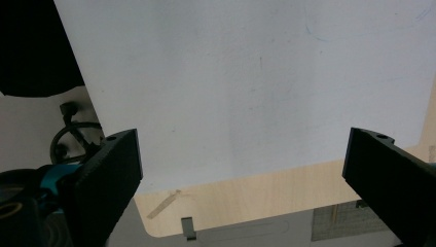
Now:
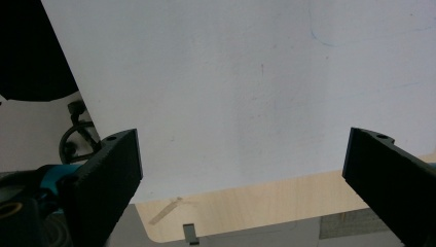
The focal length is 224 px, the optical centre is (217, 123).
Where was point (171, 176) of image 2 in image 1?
[171, 167]
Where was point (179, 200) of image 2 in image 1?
[178, 192]
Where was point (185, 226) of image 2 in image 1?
[183, 220]
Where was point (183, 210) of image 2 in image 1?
[182, 203]
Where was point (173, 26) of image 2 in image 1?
[177, 19]
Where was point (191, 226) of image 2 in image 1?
[189, 220]
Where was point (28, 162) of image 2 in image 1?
[16, 164]
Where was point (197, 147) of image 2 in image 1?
[198, 138]
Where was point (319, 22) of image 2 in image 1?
[313, 18]
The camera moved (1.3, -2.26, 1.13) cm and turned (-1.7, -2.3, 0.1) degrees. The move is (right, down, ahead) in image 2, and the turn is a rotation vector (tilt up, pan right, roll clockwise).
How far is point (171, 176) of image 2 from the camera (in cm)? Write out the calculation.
Match in image 1: (171, 167)
Lens distortion: small
With the camera's turn undone = (171, 167) rotated by (1.7, 2.3, -0.1) degrees = (181, 160)
Parallax in y = 160 − 176 = -16 px
Pixels from centre = 160 − 123 = 37 px
Depth = (focal length × move down − pixels from centre × move ahead) / parallax = (224 × (-2.26) − 37 × 1.13) / (-16) = (-506.24 − 41.81) / (-16) = -548.05 / (-16) = 34.3 cm
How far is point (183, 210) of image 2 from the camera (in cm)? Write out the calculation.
Match in image 1: (182, 203)
Lens distortion: small
With the camera's turn undone = (182, 203) rotated by (1.7, 2.3, -0.1) degrees = (192, 195)
Parallax in y = 195 − 210 = -15 px
Pixels from centre = 195 − 123 = 72 px
Depth = (focal length × move down − pixels from centre × move ahead) / parallax = (224 × (-2.26) − 72 × 1.13) / (-15) = (-506.24 − 81.36) / (-15) = -587.6 / (-15) = 39.2 cm
